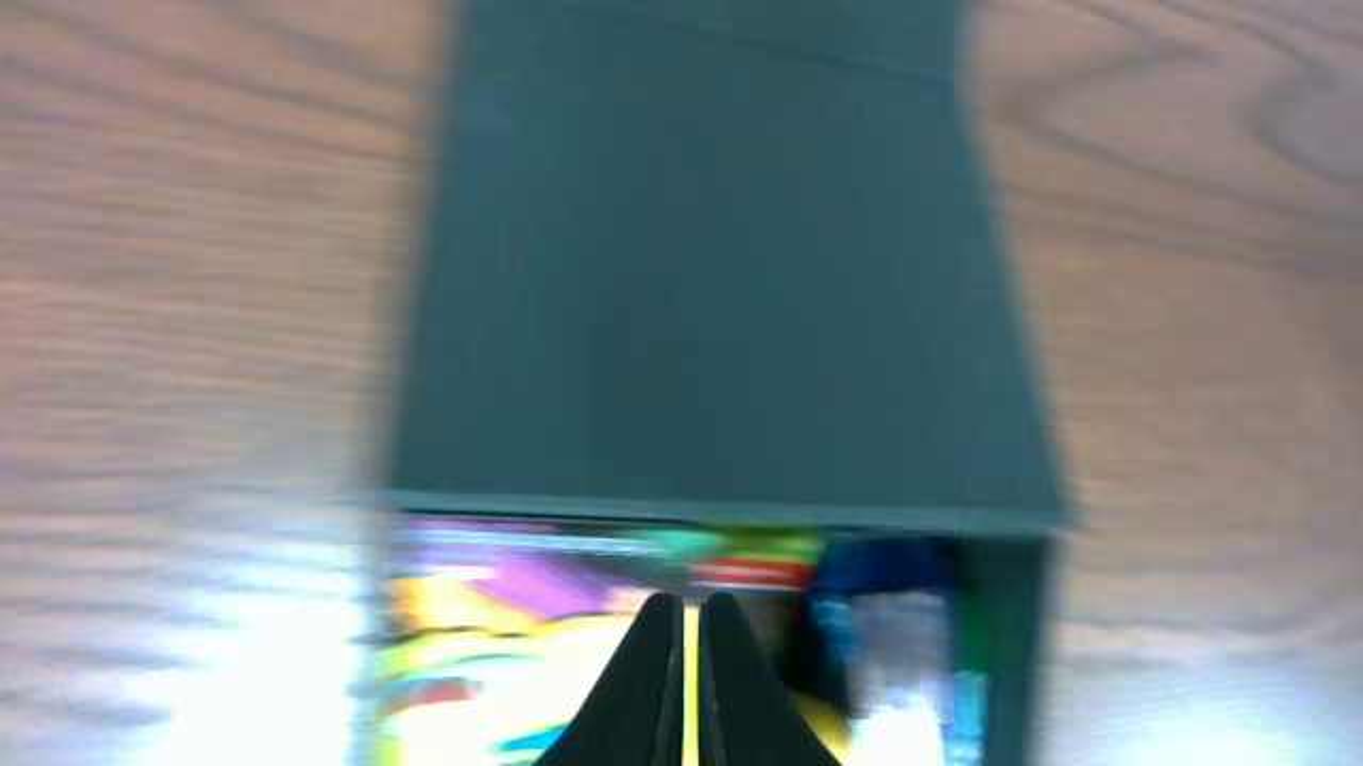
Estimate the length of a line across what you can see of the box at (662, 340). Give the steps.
Physical span ≈ 19.0 cm
Endpoints: (417, 306), (1035, 392)
Span in the image = √((1035 - 417)² + (392 - 306)²) = 624 px
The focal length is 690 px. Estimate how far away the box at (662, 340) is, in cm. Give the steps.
Distance from the camera = focal length · physical span / span in the image = 690 · 19.0 / 624 = 21.0 cm
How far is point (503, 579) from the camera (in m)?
0.17
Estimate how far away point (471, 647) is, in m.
0.17
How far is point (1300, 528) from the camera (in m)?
0.34
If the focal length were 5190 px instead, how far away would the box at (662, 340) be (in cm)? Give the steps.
Distance from the camera = focal length · physical span / span in the image = 5190 · 19.0 / 624 = 158.0 cm
